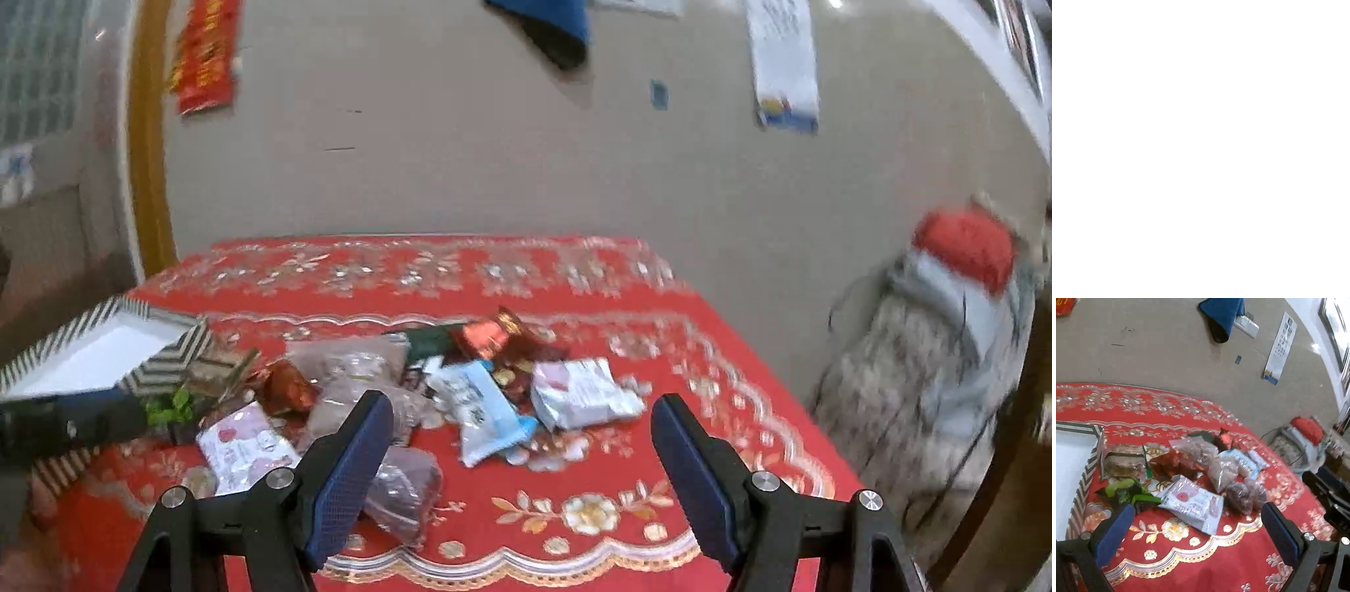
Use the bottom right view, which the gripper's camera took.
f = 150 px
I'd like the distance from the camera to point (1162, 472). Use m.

0.213 m.

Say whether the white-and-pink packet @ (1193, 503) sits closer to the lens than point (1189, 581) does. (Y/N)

N

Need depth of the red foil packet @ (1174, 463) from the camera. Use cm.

Its depth is about 19.6 cm.

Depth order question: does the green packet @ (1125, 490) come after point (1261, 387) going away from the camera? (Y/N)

N

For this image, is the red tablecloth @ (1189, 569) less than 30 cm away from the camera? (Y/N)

Y

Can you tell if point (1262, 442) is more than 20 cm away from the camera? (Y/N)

Y

